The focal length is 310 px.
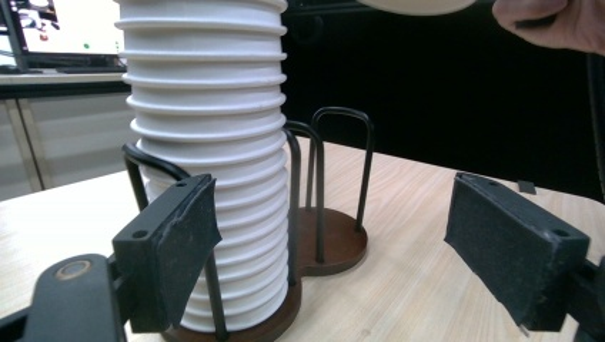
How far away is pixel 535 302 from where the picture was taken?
0.062m

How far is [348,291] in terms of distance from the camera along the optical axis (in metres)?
0.249

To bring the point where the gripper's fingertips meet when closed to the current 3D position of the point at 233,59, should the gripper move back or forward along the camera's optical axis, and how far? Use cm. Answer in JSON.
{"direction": "forward", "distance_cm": 2.8}

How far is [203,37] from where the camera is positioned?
0.135m

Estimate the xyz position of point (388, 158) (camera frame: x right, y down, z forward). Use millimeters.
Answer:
(160, -23, 575)

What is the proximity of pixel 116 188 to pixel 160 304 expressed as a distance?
1.407 ft

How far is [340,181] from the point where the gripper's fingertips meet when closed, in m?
0.356

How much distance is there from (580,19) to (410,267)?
8.96 inches

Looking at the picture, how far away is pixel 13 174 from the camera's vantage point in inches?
45.71

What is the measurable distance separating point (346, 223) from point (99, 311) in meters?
0.291

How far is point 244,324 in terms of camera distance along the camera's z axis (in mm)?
196

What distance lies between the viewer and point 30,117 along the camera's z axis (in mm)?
1172

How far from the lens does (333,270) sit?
26.4cm

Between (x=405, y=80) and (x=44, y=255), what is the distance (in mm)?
1137

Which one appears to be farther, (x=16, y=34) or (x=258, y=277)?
(x=16, y=34)

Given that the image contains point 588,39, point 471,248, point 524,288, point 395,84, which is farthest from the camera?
point 395,84

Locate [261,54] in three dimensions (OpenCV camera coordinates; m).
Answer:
(-0.020, -0.057, 0.150)

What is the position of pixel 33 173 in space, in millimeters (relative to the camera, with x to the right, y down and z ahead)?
(-1059, 7, 1208)

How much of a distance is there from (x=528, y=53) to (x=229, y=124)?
1.016 metres

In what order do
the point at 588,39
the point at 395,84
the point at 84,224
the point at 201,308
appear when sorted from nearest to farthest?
the point at 201,308
the point at 588,39
the point at 84,224
the point at 395,84

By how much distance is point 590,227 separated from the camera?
0.354 m

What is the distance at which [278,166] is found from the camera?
0.182 meters

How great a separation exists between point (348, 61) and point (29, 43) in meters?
1.387

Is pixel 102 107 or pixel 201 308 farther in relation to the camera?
pixel 102 107

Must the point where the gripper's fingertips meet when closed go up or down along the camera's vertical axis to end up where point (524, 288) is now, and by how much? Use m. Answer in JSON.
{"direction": "down", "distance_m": 0.018}

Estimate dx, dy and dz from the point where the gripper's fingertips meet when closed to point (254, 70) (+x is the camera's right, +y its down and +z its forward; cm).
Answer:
(-3.3, -5.7, 3.8)

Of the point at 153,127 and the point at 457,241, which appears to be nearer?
the point at 457,241
